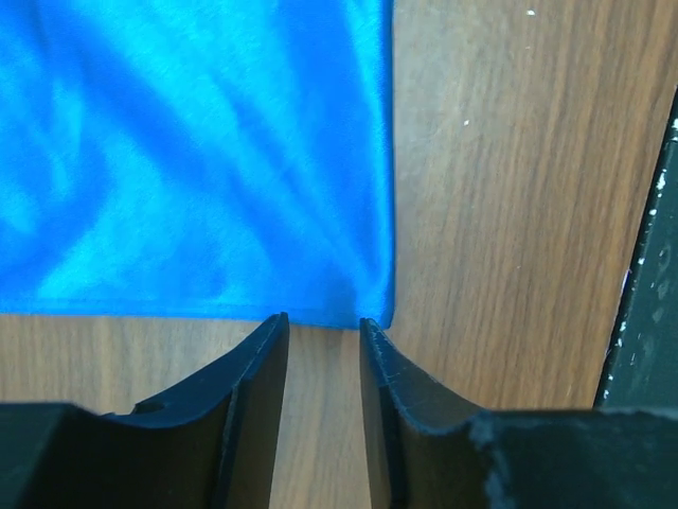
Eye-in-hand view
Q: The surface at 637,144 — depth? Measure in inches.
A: 7.0 inches
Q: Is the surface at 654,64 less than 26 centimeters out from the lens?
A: yes
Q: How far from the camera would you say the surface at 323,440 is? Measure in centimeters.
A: 19.3 centimeters
